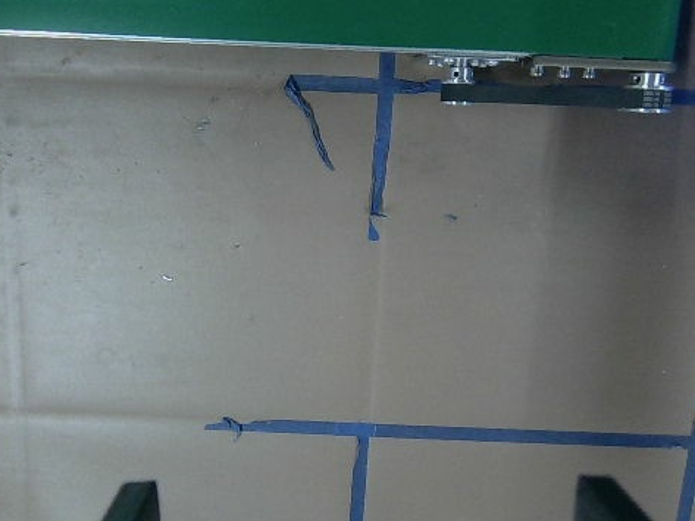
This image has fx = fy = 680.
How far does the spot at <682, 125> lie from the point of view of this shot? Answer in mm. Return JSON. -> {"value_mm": 456}
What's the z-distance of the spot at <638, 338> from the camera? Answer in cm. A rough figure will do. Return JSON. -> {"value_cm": 49}
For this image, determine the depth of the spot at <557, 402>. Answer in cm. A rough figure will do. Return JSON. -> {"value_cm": 49}
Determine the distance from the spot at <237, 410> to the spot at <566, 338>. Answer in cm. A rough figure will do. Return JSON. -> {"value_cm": 24}
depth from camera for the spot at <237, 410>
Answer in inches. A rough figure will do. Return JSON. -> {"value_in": 19}
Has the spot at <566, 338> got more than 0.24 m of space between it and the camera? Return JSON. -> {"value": true}
